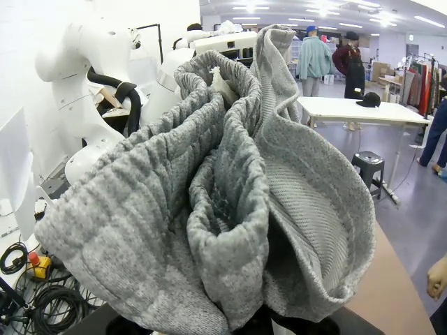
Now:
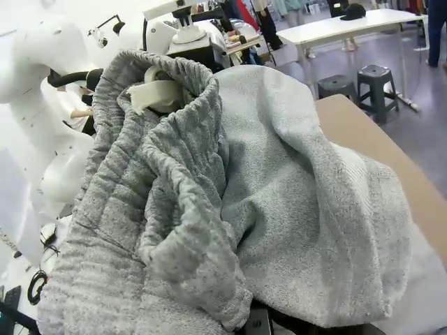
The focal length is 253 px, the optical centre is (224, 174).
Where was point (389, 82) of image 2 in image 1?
[379, 171]
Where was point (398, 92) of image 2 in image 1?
[384, 181]
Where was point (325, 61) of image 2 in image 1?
[324, 133]
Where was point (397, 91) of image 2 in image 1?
[384, 180]
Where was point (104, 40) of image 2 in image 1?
[138, 42]
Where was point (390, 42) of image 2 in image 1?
[390, 132]
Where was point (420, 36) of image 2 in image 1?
[419, 134]
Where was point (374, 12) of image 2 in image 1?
[387, 104]
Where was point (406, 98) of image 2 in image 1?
[390, 189]
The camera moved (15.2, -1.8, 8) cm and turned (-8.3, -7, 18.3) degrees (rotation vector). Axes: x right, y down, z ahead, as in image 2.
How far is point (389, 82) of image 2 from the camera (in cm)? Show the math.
Same point in image 1: (379, 171)
Lens distortion: too large to triangulate
Depth ~ 174.1 cm
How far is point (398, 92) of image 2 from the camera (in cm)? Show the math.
Same point in image 1: (384, 181)
Lens distortion: too large to triangulate
Depth ~ 198.9 cm
